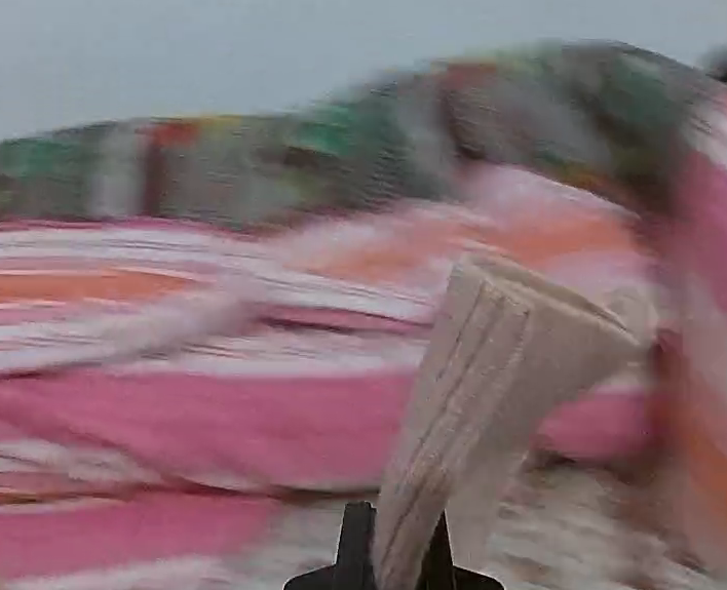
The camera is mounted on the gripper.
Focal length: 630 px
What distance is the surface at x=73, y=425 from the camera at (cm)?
37.9 cm.
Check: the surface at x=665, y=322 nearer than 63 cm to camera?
Yes.
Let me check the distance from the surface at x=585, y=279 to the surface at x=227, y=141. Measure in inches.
13.1 in.
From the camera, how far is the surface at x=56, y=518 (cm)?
40.8 cm.
